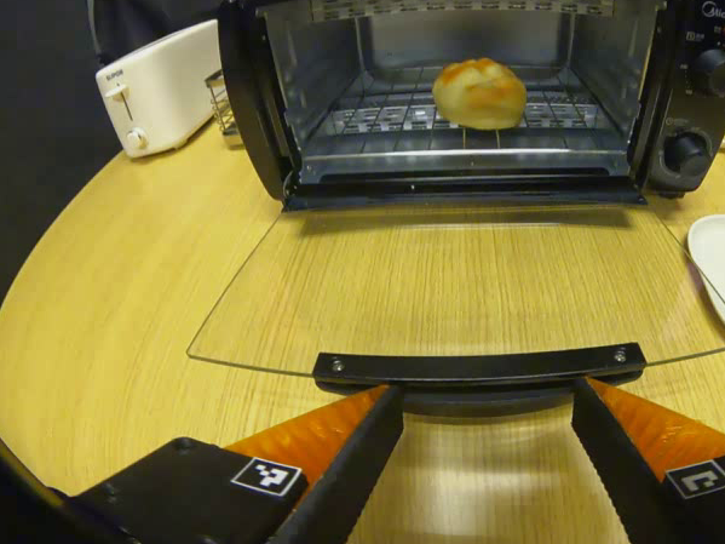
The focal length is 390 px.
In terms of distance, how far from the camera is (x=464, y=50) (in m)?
0.328

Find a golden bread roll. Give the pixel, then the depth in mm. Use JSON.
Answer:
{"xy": [479, 92], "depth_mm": 218}

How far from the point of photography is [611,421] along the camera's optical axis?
9.5 centimetres

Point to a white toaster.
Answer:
(156, 87)

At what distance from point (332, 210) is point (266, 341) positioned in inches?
4.47

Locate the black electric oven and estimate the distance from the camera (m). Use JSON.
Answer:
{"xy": [695, 93], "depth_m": 0.137}

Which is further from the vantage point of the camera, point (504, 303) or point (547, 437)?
point (504, 303)

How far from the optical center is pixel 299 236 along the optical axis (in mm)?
293

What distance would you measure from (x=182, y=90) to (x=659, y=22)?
1.658ft

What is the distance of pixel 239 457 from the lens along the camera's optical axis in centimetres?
9.1

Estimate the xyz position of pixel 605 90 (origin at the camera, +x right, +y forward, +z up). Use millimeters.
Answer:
(170, 211, 152)

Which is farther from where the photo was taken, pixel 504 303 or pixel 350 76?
pixel 350 76

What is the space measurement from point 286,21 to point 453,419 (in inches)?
10.96

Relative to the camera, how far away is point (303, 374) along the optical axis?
0.698ft

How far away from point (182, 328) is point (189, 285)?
0.043m

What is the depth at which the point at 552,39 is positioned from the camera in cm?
28.7

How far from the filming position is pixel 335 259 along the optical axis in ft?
0.880

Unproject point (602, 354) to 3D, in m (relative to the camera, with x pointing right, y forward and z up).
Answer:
(0.095, 0.135, -0.042)

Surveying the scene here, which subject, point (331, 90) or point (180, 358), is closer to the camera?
point (180, 358)

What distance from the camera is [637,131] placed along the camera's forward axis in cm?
18.1
